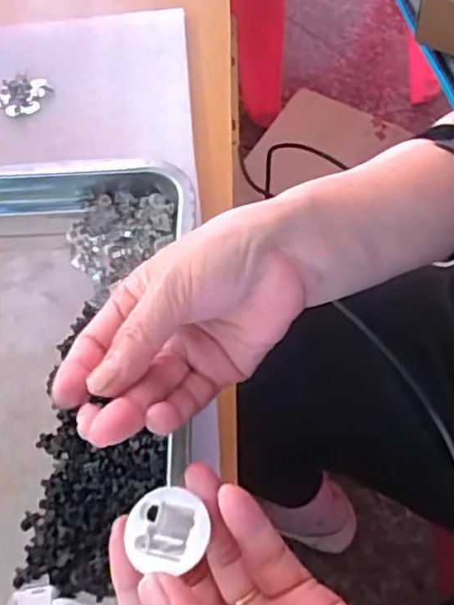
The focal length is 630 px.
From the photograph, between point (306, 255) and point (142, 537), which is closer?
point (142, 537)

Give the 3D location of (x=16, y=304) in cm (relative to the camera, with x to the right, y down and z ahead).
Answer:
(-15.3, -0.3, 47.9)

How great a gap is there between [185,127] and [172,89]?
1.94 inches

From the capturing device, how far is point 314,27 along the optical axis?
4.153 ft

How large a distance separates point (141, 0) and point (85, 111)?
182 mm

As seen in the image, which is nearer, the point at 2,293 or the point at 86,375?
the point at 86,375

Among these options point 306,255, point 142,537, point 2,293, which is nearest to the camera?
point 142,537

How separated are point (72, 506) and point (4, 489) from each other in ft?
0.166

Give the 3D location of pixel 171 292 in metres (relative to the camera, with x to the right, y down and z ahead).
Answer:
(-0.026, -0.007, 0.310)

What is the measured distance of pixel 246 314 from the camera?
325mm

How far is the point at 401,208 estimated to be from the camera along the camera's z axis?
0.353 metres

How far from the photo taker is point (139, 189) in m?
0.495

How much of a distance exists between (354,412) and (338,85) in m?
0.861

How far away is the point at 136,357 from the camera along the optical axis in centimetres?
30.1

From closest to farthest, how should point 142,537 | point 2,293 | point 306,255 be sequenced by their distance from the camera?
point 142,537 → point 306,255 → point 2,293

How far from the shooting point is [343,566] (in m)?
0.909

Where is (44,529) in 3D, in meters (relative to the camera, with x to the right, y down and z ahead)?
(-0.105, 0.126, 0.408)

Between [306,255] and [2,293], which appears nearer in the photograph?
[306,255]

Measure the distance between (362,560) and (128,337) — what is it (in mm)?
723

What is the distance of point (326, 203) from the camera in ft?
1.116

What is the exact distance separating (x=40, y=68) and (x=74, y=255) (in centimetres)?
21.1

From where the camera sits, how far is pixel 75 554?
0.398m

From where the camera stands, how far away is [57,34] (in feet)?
1.955
